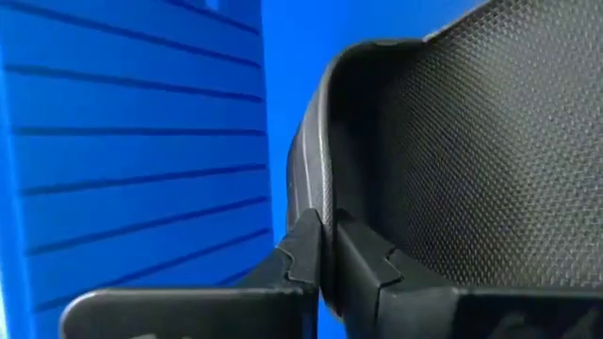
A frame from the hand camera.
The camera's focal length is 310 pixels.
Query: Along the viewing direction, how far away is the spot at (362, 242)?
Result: That's 8 centimeters.
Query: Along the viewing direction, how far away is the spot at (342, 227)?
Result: That's 9 centimeters.
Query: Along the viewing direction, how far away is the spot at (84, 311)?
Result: That's 3 centimeters.
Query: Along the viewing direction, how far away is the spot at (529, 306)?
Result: That's 4 centimeters.
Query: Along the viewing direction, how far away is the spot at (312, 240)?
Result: That's 8 centimeters.
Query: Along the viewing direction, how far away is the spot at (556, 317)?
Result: That's 4 centimeters.
